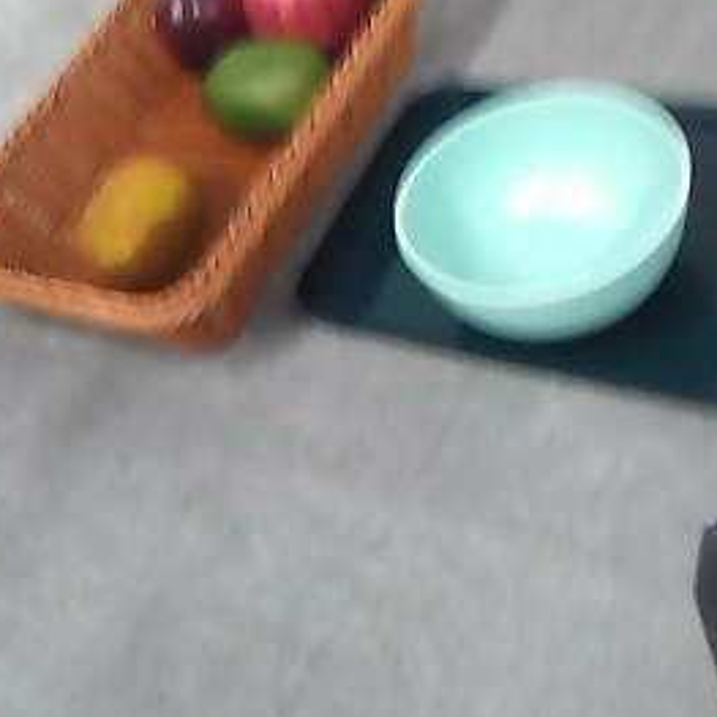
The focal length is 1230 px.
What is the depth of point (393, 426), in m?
0.53
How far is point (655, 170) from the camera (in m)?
0.51
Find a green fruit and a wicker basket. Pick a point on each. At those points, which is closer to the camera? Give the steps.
Green fruit: pixel (263, 83), depth ≈ 63.0 cm
Wicker basket: pixel (124, 96), depth ≈ 71.4 cm
Comparison: 63.0 < 71.4
Answer: green fruit
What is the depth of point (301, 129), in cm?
59.2
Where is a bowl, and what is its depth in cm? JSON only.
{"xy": [541, 205], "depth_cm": 55.7}
